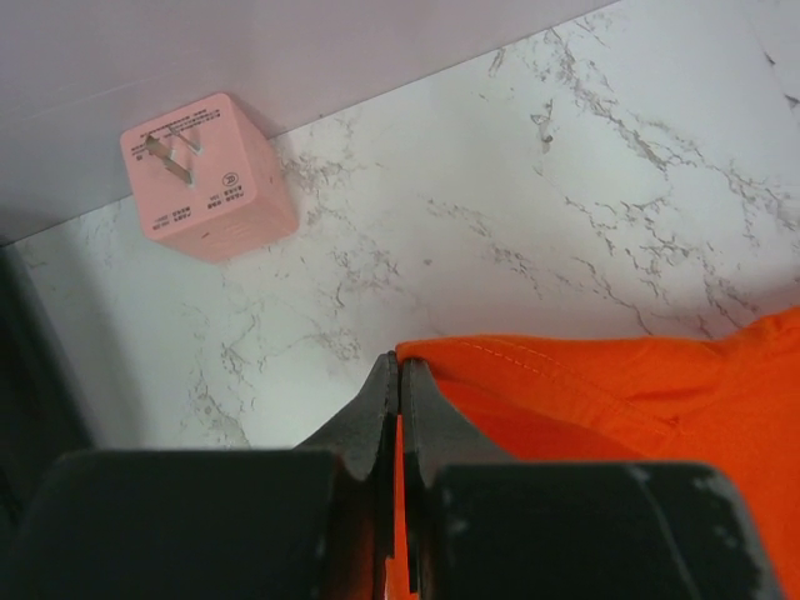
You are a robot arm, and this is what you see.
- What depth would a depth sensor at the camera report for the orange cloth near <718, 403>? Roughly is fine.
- 24 centimetres.
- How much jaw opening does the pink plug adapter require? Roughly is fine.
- 8 centimetres.
